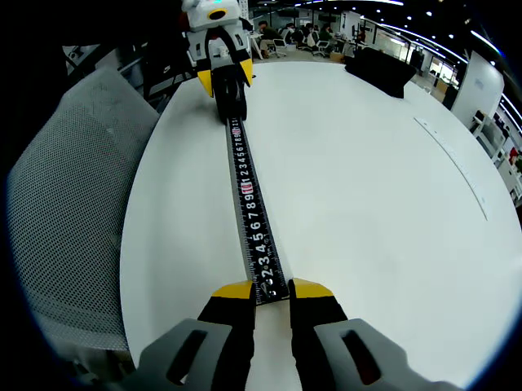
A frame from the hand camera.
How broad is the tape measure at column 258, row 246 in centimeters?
My estimate is 2.6 cm.
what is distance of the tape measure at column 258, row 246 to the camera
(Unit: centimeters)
That's 13.1 cm.
